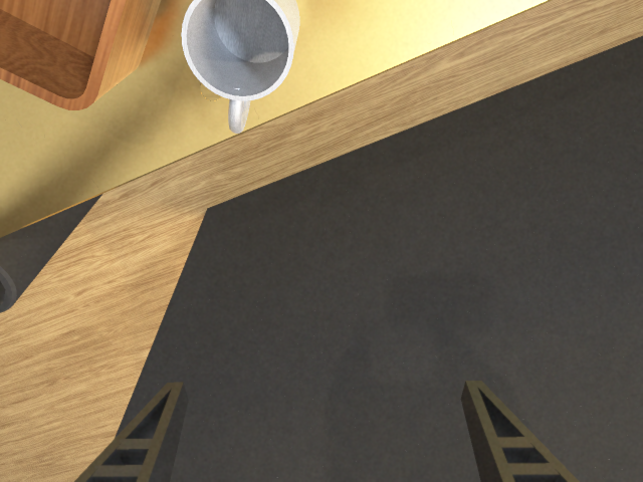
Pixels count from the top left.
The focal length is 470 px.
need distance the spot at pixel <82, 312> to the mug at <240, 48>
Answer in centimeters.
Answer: approx. 123.3 centimeters
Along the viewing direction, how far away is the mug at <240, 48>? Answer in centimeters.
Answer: approx. 36.7 centimeters
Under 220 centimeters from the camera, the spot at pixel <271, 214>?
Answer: yes
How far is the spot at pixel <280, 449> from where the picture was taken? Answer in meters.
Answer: approx. 0.519 meters
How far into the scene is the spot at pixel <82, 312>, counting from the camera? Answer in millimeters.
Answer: approx. 1361 millimeters
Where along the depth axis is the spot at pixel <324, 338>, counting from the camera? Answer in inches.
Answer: approx. 24.7 inches
